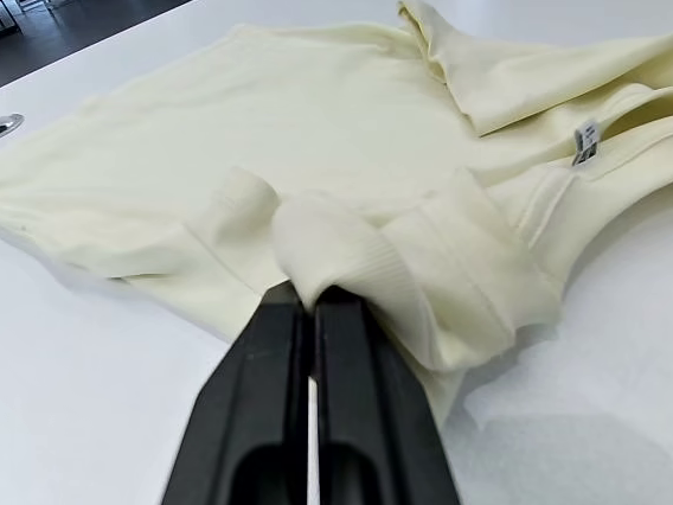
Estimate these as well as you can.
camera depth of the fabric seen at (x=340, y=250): 77 mm.
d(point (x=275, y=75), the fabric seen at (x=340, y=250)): 308 mm.
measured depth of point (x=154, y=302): 161 mm.
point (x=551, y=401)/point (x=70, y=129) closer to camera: Point (x=551, y=401).
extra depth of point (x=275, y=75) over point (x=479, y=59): 80 mm.
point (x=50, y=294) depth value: 181 mm.
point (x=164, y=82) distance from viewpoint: 357 mm.
